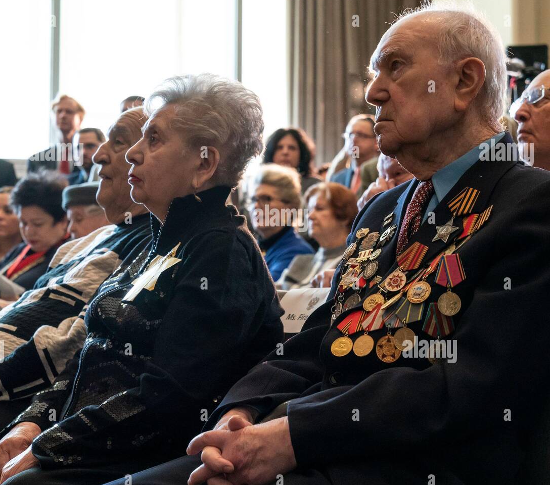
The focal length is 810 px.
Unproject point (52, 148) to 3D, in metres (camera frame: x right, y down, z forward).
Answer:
(-1.51, -0.64, 5.49)

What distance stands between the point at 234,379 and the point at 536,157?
4.34ft

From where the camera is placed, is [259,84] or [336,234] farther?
[259,84]

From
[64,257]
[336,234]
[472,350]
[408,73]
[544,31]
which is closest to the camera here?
[472,350]

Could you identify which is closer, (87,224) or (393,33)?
(393,33)

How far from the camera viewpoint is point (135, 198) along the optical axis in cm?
180

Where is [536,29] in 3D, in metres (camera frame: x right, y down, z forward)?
(2.11, -1.73, 6.50)

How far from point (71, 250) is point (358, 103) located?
535 cm

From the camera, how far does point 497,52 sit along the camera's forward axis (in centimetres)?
148

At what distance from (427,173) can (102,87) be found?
602 cm

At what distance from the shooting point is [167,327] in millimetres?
1538

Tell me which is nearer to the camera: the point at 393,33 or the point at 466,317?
the point at 466,317

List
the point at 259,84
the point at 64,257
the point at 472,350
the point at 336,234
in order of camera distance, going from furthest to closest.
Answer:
the point at 259,84 → the point at 336,234 → the point at 64,257 → the point at 472,350

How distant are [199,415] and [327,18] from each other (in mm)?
6353

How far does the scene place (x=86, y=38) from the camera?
7011mm

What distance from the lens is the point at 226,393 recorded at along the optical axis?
5.10 ft

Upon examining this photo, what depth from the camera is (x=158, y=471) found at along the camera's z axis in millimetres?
1351

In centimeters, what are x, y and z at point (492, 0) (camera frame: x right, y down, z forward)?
(180, -201, 668)

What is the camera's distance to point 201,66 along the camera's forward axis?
24.5ft

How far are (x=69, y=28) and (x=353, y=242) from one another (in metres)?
5.95

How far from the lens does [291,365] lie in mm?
1495

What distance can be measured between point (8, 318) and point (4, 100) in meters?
4.96

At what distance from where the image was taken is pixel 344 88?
7476 millimetres
